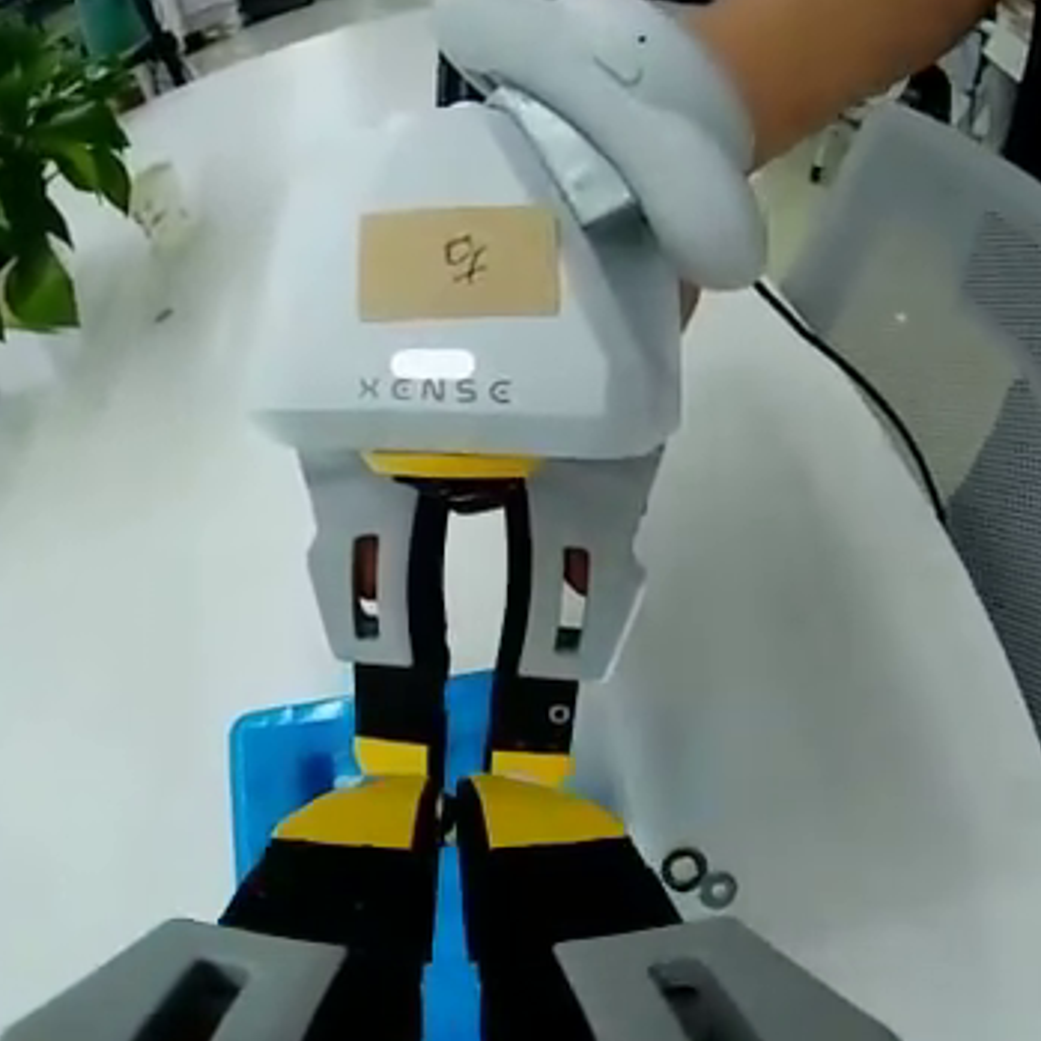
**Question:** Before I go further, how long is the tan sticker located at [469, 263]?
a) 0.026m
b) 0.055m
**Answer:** a

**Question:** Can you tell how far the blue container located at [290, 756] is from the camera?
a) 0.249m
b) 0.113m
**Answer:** a

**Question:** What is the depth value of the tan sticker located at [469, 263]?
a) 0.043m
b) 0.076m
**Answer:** b

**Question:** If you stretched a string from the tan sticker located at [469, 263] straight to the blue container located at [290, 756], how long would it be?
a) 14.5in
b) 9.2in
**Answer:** b

